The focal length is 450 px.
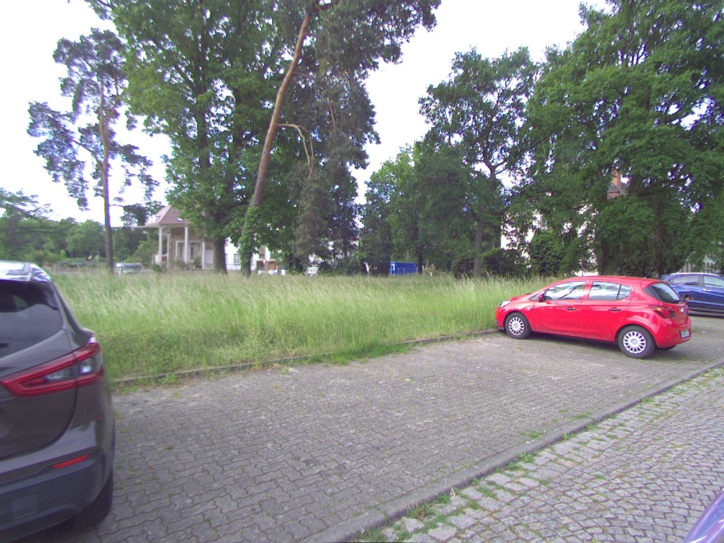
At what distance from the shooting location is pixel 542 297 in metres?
9.69

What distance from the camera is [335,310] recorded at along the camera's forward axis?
917 cm

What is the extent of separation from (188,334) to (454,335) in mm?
5464

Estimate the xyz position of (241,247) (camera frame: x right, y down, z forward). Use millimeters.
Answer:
(-7150, -1373, 27051)

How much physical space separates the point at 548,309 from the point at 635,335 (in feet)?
5.78

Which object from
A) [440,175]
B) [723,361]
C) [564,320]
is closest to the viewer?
[723,361]

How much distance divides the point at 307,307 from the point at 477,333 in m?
4.07

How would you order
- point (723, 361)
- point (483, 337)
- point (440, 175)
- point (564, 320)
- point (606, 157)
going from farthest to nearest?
point (606, 157) → point (440, 175) → point (483, 337) → point (564, 320) → point (723, 361)

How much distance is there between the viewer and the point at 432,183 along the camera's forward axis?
33485mm

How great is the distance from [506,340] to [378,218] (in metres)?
48.3

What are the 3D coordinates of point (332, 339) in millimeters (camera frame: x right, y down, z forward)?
(-537, 1198, 8307)

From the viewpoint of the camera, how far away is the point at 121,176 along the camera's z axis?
42.0 meters

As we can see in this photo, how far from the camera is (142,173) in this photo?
41041 mm

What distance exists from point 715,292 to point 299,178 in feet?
61.3

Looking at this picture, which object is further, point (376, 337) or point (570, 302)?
point (570, 302)

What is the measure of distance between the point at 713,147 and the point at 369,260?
34.7 m

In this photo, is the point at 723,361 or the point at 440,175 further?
the point at 440,175

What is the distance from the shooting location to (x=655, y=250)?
49682 millimetres

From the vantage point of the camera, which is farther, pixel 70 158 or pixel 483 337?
pixel 70 158

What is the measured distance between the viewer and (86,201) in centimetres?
4067

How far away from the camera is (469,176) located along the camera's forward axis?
30235 mm

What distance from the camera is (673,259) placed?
161ft

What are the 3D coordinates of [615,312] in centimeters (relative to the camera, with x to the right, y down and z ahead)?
(489, 76, 853)
